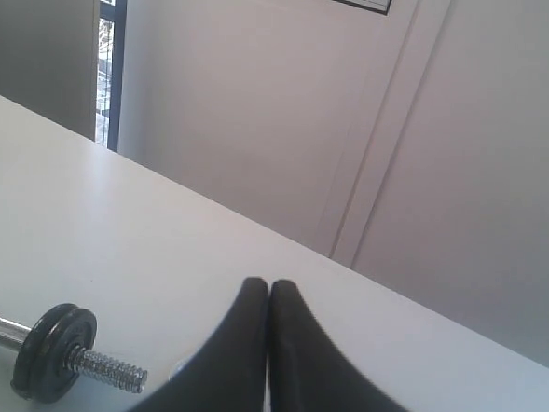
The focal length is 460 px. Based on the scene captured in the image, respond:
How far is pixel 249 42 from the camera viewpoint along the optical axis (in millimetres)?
1177

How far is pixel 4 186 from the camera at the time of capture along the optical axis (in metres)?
0.786

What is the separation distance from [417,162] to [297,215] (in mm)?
377

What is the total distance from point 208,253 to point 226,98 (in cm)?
66.6

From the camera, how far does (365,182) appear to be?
3.705 ft

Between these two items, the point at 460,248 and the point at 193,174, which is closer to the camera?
the point at 460,248

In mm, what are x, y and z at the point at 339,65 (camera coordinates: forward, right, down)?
(1062, 152, -327)

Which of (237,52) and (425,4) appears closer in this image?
(425,4)

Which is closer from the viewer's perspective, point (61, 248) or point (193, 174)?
point (61, 248)

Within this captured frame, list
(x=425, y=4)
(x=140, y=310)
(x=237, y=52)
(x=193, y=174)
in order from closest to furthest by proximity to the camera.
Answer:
1. (x=140, y=310)
2. (x=425, y=4)
3. (x=237, y=52)
4. (x=193, y=174)

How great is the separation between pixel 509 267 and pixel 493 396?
0.482 metres

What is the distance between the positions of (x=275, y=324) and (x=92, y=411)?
1.502 feet

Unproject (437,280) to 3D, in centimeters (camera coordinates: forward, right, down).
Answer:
(111.3, 38.8, 17.6)

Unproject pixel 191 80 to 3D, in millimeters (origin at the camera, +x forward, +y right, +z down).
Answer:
(1335, -244, -368)

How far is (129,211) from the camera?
79.5cm

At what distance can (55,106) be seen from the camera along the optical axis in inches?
57.90

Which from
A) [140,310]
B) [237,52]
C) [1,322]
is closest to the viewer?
[1,322]

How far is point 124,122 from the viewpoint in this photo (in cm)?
157.3

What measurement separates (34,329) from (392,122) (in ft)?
2.743

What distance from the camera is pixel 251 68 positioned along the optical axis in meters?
1.201

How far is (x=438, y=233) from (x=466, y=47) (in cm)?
41.1

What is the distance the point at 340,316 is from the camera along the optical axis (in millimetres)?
670

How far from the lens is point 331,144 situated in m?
1.147
